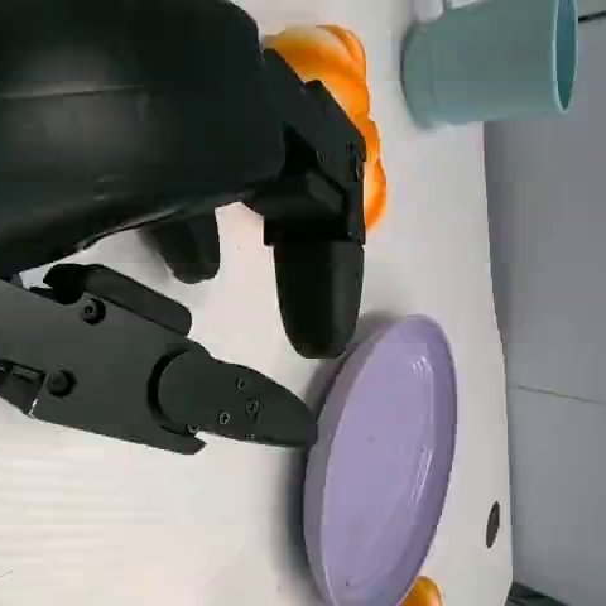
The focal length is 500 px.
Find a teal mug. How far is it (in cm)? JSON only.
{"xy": [494, 57], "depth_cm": 27.1}
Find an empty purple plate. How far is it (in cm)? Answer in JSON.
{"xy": [386, 469], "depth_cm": 34.5}
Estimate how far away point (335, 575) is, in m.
0.29
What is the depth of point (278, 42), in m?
0.20
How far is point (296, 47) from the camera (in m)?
0.20
